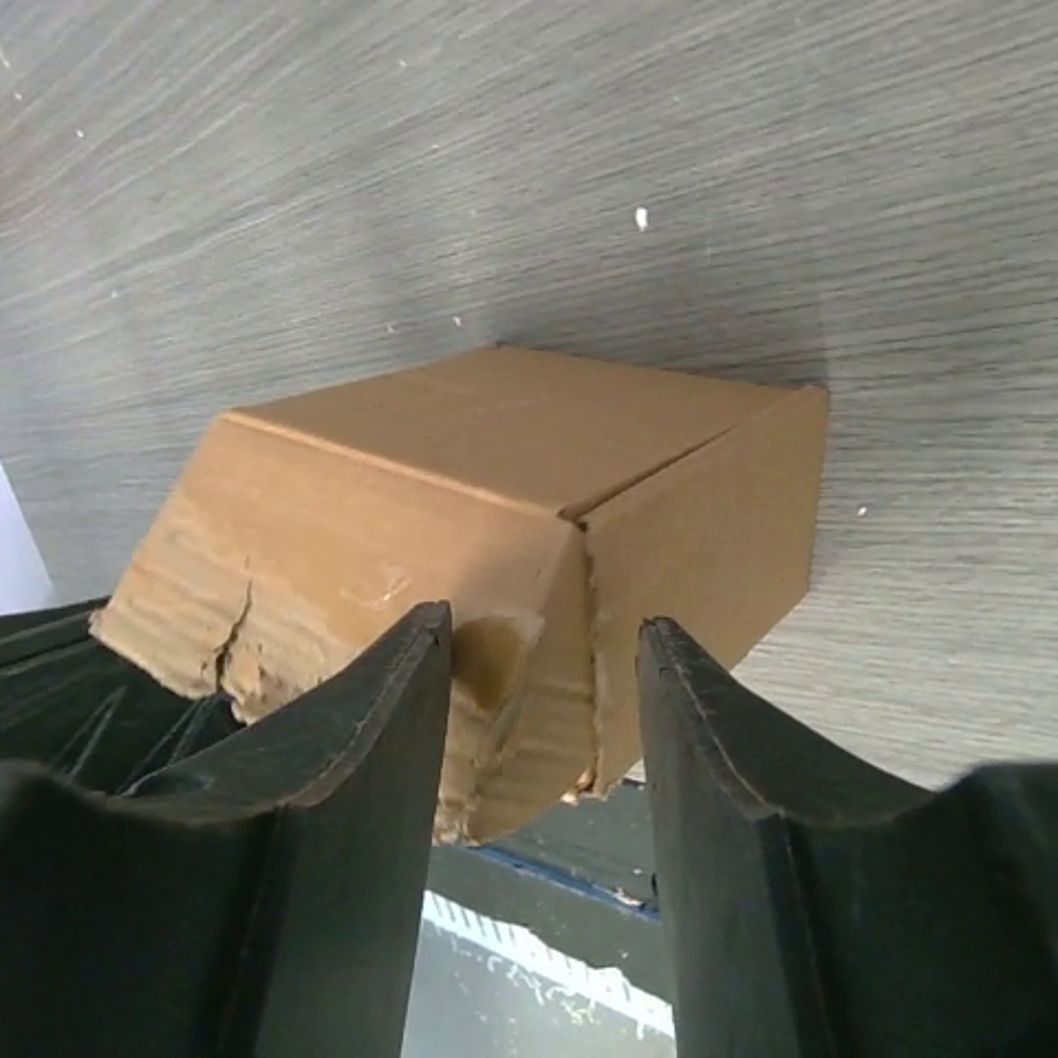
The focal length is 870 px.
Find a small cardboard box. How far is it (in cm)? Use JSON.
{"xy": [571, 497], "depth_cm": 15.6}
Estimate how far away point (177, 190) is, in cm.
35.9
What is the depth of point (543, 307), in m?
0.263
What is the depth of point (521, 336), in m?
0.272
